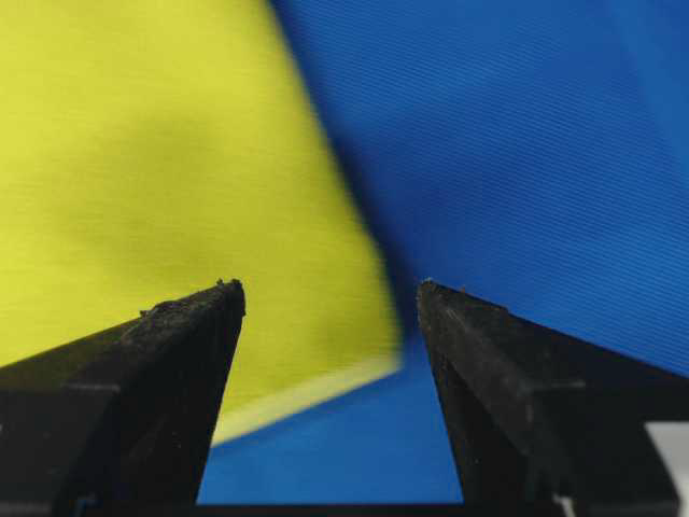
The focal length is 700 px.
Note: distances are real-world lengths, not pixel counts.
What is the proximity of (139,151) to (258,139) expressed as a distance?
39 millimetres

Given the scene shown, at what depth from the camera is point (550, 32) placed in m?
0.241

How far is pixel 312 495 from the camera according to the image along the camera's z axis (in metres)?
0.224

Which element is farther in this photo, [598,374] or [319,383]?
[319,383]

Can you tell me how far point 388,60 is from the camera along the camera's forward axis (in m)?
0.241

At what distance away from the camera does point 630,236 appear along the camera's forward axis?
0.748 ft

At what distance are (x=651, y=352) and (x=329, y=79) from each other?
0.139m

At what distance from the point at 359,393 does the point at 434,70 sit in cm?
11.2

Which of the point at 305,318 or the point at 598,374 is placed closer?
the point at 598,374

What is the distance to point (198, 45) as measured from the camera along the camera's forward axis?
235 mm

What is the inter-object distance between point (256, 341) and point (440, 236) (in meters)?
0.069

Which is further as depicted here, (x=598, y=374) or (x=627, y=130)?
(x=627, y=130)

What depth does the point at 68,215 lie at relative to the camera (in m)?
0.226

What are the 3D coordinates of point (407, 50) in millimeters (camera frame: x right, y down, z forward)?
(23, -75, 241)

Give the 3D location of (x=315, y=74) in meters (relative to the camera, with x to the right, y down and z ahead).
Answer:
(-0.008, -0.067, 0.241)

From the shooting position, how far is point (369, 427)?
226 mm

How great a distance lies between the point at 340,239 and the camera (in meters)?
0.225

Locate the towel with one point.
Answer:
(162, 162)
